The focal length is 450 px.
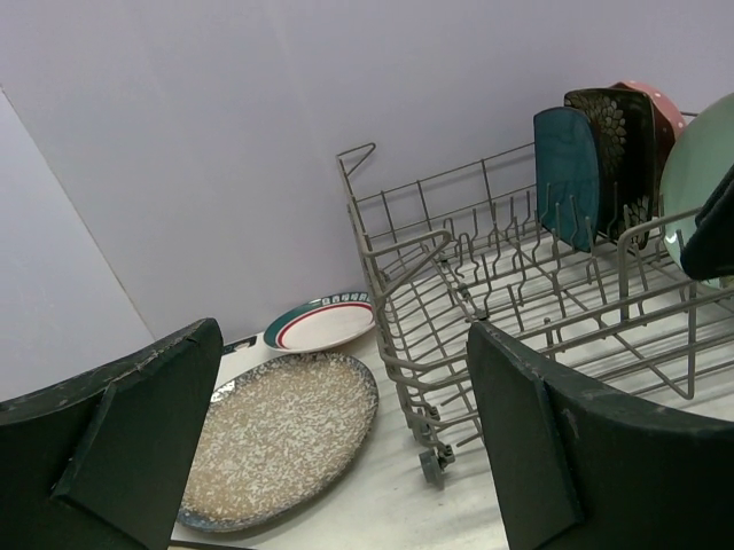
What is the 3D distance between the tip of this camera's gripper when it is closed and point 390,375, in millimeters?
216

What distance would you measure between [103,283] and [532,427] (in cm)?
72.2

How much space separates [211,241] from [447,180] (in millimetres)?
396

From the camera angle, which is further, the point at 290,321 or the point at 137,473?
the point at 290,321

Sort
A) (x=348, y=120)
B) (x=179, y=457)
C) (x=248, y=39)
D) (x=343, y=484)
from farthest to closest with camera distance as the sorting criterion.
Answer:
(x=348, y=120) → (x=248, y=39) → (x=343, y=484) → (x=179, y=457)

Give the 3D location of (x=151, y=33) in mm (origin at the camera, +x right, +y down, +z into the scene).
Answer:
(-279, -332, 602)

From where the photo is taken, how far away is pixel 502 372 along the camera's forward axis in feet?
0.367

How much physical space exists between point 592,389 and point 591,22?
75.6 centimetres

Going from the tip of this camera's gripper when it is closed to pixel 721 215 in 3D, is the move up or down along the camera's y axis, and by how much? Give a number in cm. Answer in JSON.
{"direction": "up", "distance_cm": 4.0}

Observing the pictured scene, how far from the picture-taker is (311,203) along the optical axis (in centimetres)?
72.4

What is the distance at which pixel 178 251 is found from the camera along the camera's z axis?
0.727 metres

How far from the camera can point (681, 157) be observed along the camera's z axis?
503 millimetres

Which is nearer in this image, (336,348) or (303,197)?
(336,348)

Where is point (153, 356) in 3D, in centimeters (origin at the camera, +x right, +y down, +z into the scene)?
(-4.9, 1.8, 10.6)

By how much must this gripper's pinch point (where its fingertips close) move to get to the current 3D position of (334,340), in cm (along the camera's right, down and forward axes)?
(-3.1, 7.6, 52.6)

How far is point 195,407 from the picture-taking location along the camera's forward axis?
0.127 meters

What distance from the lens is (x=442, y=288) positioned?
0.710 metres

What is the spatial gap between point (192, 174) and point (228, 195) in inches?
2.40

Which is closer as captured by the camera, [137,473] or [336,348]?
[137,473]

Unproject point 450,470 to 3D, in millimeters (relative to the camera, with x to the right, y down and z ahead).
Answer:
(87, 181, 423)

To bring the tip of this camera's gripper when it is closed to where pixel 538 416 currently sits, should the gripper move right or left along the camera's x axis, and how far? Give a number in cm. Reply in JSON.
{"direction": "right", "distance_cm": 4.1}

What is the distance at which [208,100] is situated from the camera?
64.2cm

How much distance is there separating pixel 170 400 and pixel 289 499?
37.6 cm

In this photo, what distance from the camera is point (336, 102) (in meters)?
0.666

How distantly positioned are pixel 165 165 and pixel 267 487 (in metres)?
0.479

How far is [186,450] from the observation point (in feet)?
0.398

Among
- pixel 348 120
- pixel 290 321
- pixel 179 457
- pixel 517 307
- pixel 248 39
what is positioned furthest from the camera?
pixel 290 321
